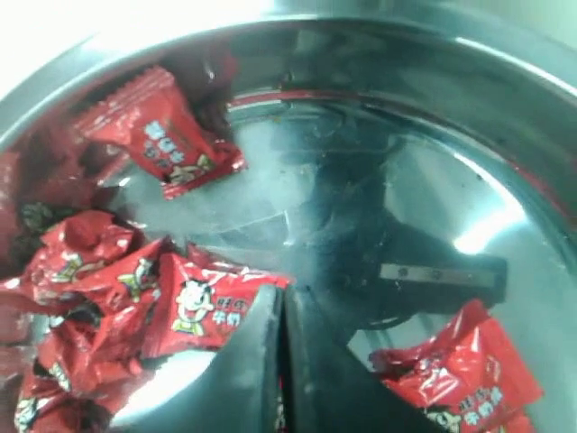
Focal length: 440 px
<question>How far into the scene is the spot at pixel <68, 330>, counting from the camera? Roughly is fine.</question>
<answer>The camera is 134 mm from the spot at pixel <68, 330>.</answer>
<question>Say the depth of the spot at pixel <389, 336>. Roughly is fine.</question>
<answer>Close to 140 mm.</answer>
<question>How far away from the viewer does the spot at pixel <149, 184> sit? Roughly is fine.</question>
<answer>About 141 mm from the camera.</answer>
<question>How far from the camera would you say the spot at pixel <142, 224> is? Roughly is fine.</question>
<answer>The spot at pixel <142, 224> sits about 144 mm away.</answer>
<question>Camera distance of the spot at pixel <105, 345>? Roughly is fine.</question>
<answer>That's 131 mm.</answer>
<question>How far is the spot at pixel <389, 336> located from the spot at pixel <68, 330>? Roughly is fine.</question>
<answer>That's roughly 97 mm.</answer>
